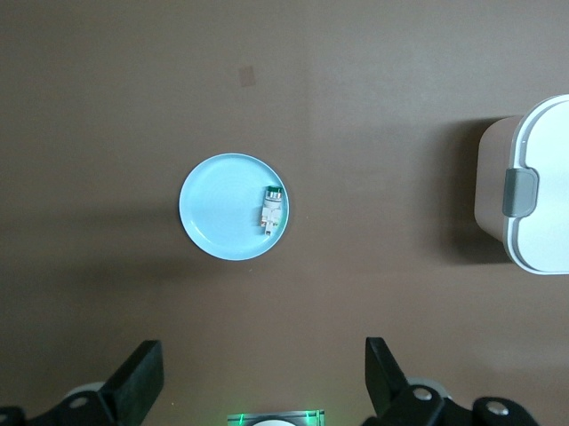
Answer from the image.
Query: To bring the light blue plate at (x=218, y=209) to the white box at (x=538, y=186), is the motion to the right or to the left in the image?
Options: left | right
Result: right
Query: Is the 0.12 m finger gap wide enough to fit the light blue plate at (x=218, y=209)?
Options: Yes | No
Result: No
